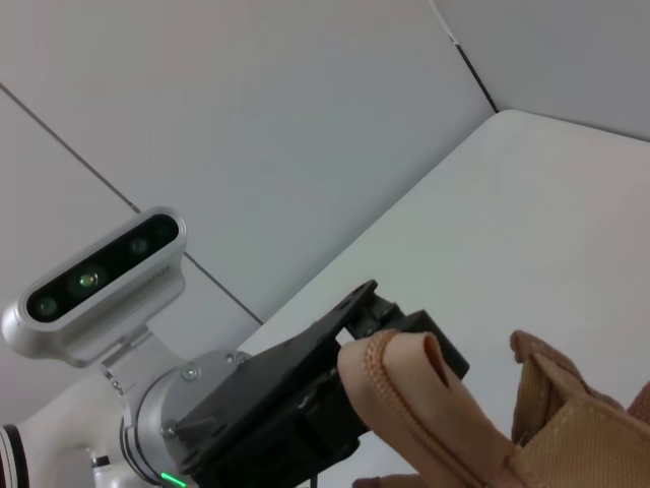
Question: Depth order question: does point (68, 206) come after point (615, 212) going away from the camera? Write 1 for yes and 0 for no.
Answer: 1

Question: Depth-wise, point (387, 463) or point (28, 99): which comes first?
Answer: point (387, 463)

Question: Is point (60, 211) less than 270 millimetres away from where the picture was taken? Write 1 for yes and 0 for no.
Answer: 0

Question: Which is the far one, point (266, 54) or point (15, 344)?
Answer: point (266, 54)

